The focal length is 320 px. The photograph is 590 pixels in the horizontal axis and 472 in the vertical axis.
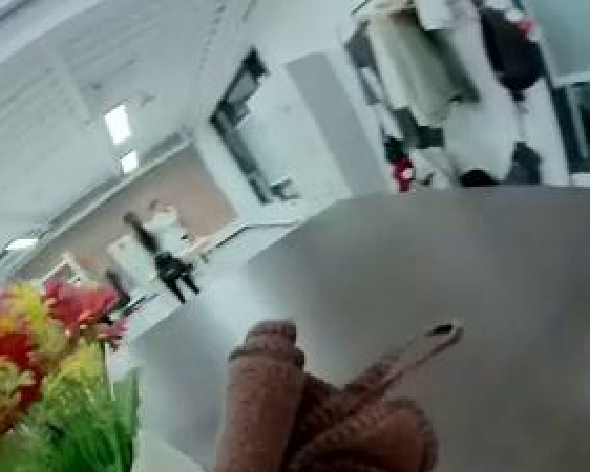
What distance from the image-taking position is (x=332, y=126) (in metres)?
2.88

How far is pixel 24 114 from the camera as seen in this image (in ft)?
8.16

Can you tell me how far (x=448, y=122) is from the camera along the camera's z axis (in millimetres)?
2141

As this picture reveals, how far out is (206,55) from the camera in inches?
162.70

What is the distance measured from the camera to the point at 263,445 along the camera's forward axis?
7.0 centimetres

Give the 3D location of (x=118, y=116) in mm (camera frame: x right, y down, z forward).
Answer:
(-1904, -1452, 3356)

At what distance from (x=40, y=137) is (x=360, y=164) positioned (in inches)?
133.69

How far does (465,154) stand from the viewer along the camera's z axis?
7.063 ft

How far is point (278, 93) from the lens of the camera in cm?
296.7

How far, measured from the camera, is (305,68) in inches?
109.10

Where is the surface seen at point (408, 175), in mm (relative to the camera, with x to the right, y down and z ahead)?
(796, -449, 2313)

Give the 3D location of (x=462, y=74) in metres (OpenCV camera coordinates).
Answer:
(0.998, -1.010, 1.866)

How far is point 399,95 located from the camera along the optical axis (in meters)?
1.85
